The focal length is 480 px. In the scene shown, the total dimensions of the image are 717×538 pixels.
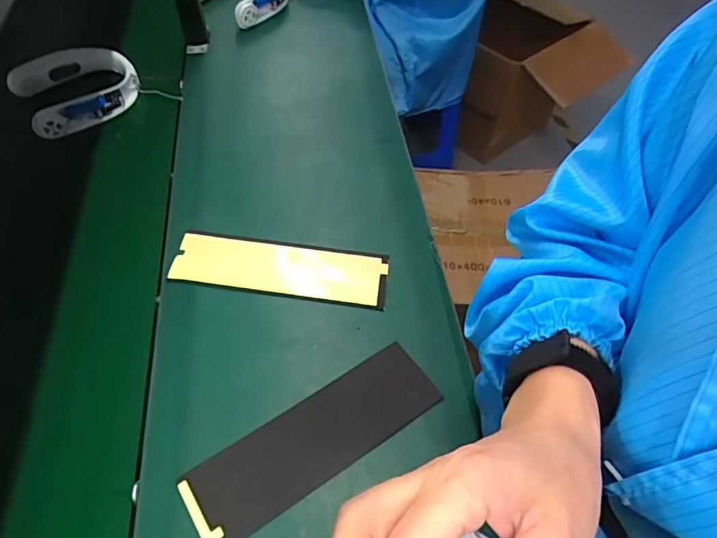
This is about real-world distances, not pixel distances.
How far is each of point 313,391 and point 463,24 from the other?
1.274 metres

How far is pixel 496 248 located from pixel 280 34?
0.716 meters

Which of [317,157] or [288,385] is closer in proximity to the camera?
[288,385]

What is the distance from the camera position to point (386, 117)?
90.1cm

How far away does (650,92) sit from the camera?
0.308m

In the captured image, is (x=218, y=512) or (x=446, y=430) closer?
(x=218, y=512)

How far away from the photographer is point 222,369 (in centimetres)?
58.8

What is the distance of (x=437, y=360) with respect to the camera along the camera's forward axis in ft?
1.958

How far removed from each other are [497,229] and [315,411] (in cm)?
83.2

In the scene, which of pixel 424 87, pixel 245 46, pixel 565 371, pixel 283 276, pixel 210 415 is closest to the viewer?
pixel 565 371

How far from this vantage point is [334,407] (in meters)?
0.554

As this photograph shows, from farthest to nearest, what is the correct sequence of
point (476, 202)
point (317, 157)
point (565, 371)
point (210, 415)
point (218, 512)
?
1. point (476, 202)
2. point (317, 157)
3. point (210, 415)
4. point (218, 512)
5. point (565, 371)

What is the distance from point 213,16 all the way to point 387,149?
509 millimetres

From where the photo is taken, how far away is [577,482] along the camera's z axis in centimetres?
20.4

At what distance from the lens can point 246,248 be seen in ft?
2.278

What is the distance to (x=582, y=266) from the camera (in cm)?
30.9

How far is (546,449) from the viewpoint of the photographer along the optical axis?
21.1 cm

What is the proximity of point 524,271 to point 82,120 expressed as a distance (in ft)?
2.723

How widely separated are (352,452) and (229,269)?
302 mm

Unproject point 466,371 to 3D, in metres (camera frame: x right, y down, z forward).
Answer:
(0.137, 0.131, 0.621)

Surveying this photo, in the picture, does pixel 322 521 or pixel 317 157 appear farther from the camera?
pixel 317 157

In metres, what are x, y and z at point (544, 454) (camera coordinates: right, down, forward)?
(0.078, 0.079, 0.207)

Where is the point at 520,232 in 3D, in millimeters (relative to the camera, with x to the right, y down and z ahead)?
(133, -30, 402)
